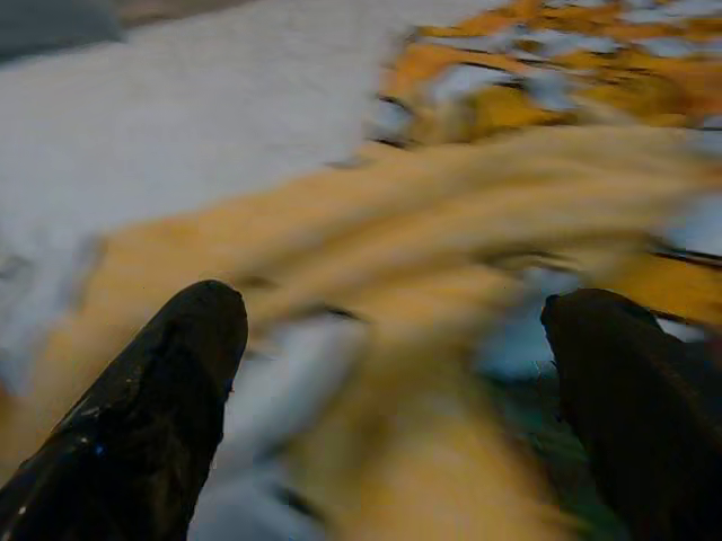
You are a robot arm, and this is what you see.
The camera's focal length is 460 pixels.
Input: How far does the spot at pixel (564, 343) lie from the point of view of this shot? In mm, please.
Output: About 94 millimetres.
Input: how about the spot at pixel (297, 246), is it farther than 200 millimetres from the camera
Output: Yes.
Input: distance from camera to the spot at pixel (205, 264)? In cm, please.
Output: About 25.1 centimetres.
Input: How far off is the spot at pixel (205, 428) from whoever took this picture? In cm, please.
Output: About 7.9 centimetres.
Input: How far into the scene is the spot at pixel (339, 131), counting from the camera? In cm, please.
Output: About 48.4 centimetres.
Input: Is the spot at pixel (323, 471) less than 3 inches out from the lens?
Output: No.
